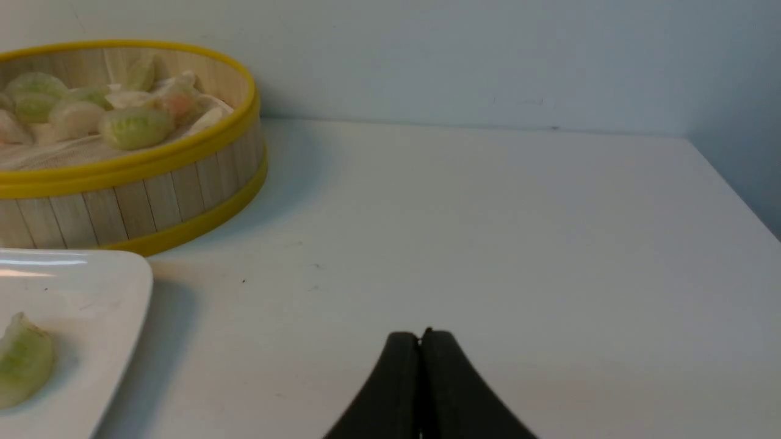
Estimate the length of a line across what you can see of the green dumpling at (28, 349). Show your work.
Physical span ≈ 4.2 cm
Edge pixels: (28, 319), (28, 399)
Span in pixels = 399 - 319 = 80 px
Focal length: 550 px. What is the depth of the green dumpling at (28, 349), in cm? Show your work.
Distance = focal length × physical span / span in pixels = 550 × 4.2 / 80 = 28.9 cm
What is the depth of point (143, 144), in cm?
45.3
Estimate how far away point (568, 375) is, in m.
0.32
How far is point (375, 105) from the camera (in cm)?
58.2
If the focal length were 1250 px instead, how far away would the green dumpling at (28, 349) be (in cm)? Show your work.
Distance = focal length × physical span / span in pixels = 1250 × 4.2 / 80 = 65.6 cm
